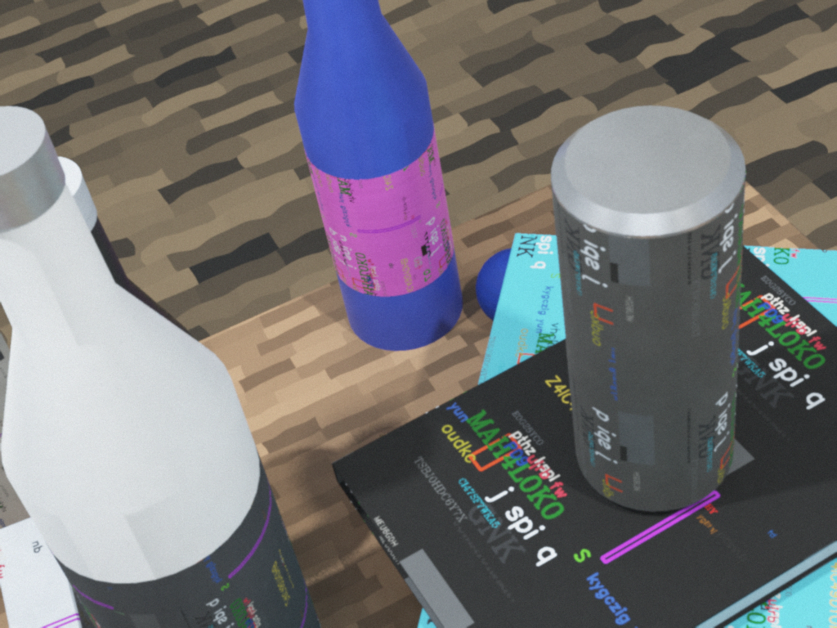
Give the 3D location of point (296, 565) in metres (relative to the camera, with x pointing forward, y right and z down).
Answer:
(0.516, -0.045, 0.093)

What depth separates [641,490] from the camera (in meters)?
0.45

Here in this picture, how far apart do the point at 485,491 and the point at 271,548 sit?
7.6cm

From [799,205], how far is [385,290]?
1.02 m

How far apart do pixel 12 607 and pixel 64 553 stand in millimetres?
91

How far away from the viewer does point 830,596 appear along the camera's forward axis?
0.45 m

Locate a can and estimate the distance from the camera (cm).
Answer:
[651,301], 38.6 cm

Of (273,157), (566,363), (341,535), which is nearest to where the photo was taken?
(566,363)

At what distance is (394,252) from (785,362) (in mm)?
213

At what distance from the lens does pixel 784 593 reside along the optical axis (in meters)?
0.45

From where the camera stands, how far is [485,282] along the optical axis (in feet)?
2.23

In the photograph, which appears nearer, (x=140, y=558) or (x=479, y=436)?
(x=140, y=558)

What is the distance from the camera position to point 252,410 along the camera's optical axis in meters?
0.69

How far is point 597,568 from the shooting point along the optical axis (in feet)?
1.48

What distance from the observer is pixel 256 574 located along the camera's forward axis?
18.69 inches

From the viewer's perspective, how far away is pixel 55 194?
36.9 cm

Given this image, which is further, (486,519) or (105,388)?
(486,519)

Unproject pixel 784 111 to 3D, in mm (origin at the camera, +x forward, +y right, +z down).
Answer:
(1694, 444, -245)
